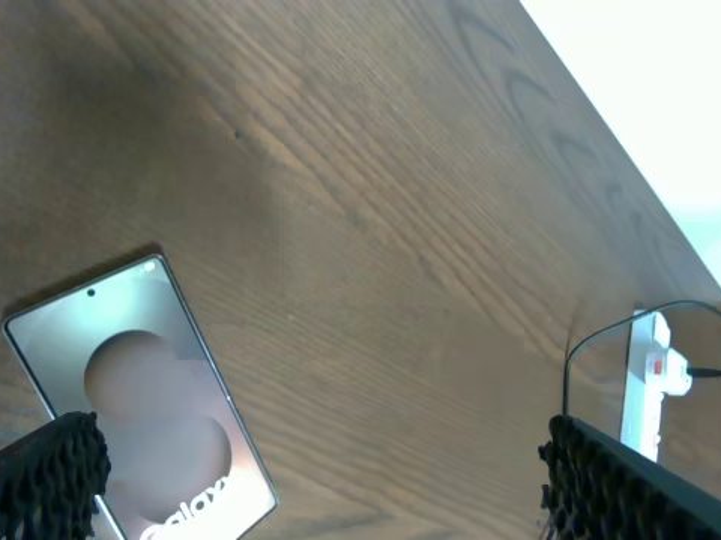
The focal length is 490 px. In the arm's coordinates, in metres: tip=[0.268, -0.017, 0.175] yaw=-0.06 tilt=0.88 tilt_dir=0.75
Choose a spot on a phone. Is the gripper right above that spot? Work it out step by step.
Phone: at (107, 342)
Going straight down, the gripper lands at: (94, 379)
Error right in the picture ≈ 0.005 m
Error up in the picture ≈ 0.017 m
Picture right, in the arm's axes = (cos(yaw), sin(yaw)) = (cos(-0.06), sin(-0.06)) = (0.998, -0.060)
Picture up, in the arm's axes = (-sin(yaw), cos(yaw)) = (0.060, 0.998)
Move = error right * picture right + error up * picture up = 0.005 * (0.998, -0.060) + 0.017 * (0.060, 0.998) = (0.006, 0.017) m
Target = tip + move = (0.268, -0.017) + (0.006, 0.017) = (0.274, 0.000) m
Distance to move = sqrt(0.006^2 + 0.017^2) = 0.018 m
Lined up (within 0.02 m)? 0.018 < 0.02, so yes
